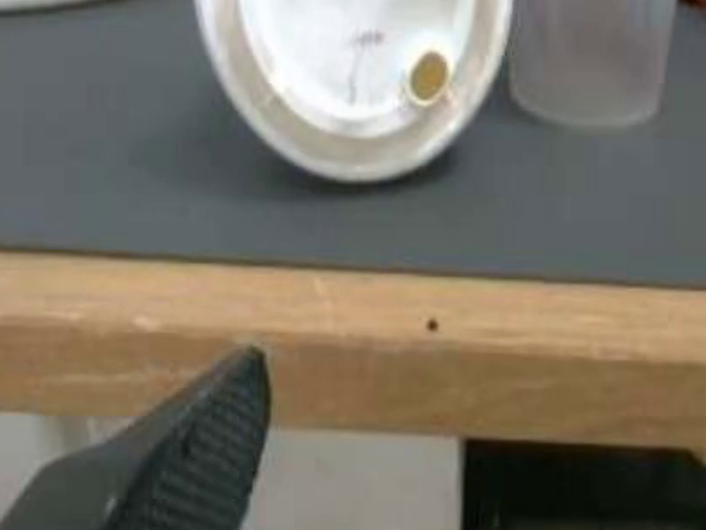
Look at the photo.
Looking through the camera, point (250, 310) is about 9 inches away.
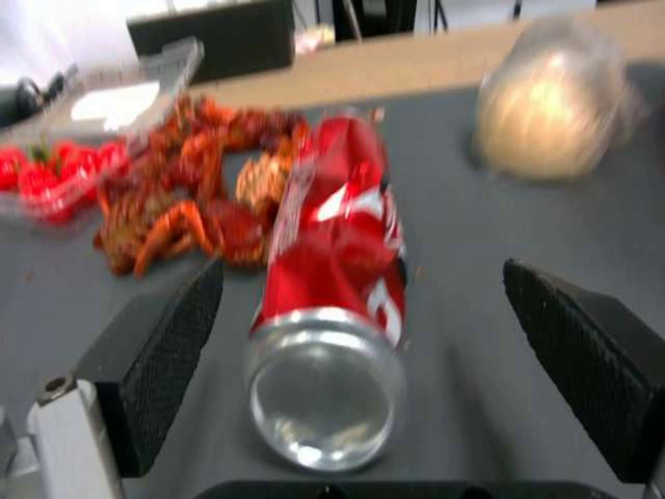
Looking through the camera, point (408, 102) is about 14 inches away.
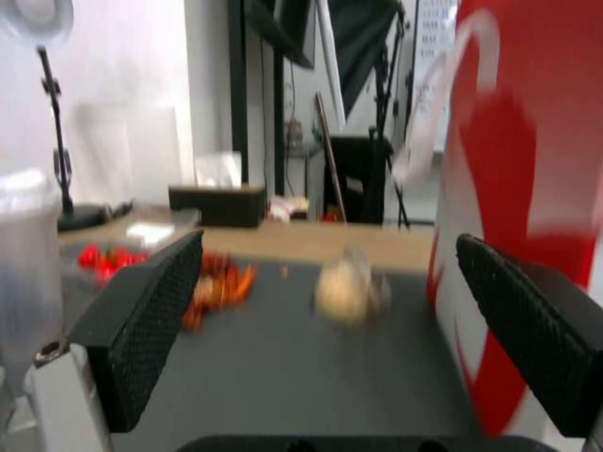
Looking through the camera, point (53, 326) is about 14 inches away.
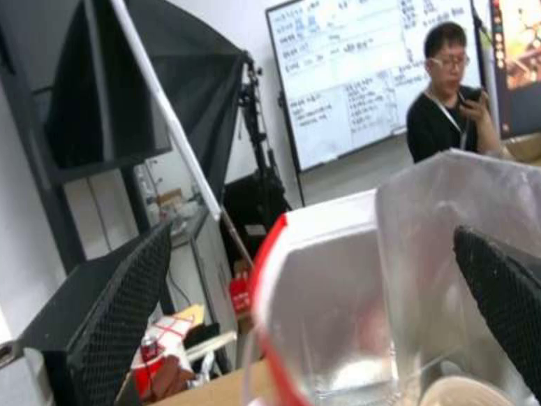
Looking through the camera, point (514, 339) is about 3 inches away.
